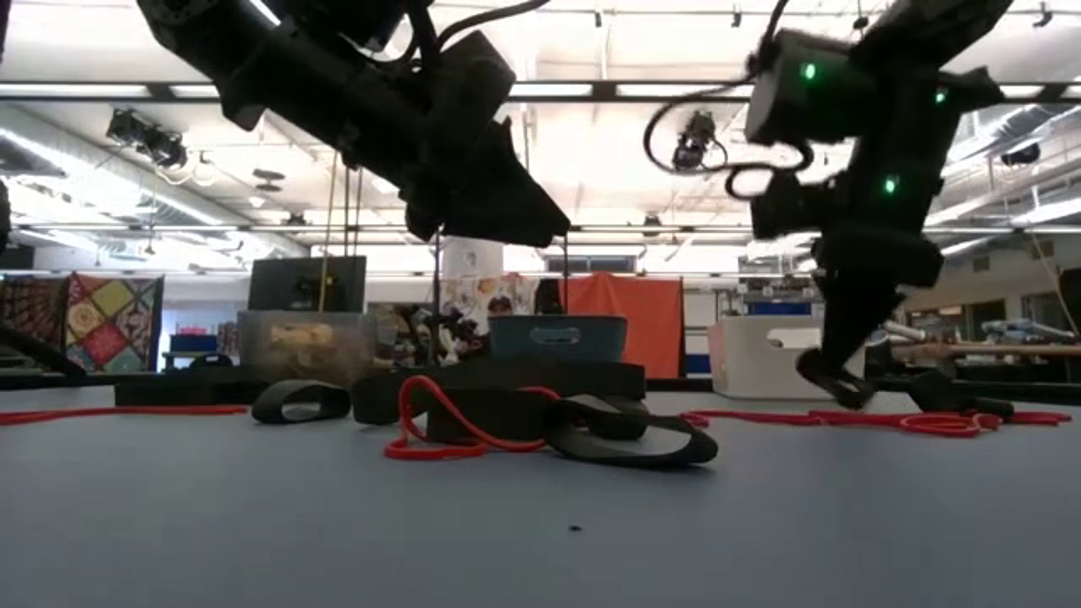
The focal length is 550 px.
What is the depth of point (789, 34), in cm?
37.2
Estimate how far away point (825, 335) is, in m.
0.39
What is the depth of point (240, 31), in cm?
32.9
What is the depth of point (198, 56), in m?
0.33
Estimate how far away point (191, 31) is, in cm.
32.0
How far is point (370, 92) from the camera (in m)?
0.32
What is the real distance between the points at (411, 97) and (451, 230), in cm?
9.2
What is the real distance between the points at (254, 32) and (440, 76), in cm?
11.8
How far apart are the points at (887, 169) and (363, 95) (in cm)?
33.1
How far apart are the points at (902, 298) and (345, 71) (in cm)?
36.7
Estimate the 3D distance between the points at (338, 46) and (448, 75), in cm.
6.5
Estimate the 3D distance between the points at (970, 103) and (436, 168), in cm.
35.6
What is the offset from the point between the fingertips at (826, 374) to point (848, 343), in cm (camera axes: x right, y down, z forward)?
0.6, -2.3, -1.8
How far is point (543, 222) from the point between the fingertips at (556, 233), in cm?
3.3
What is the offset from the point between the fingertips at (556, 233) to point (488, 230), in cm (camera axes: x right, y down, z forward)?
-4.7, -0.4, 1.0
